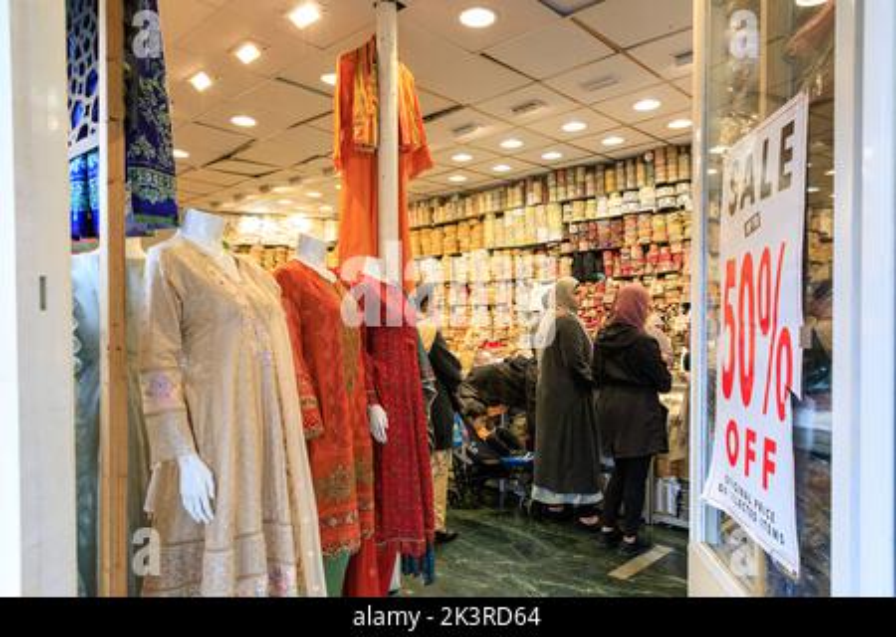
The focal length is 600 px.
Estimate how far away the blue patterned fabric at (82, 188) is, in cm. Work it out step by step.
Edges: (84, 153), (84, 239)
Physical size ≈ 18.6 cm
Apparent size = 239 - 153 = 86 px
Depth = focal length · physical size / apparent size = 600 · 18.6 / 86 = 129.8 cm
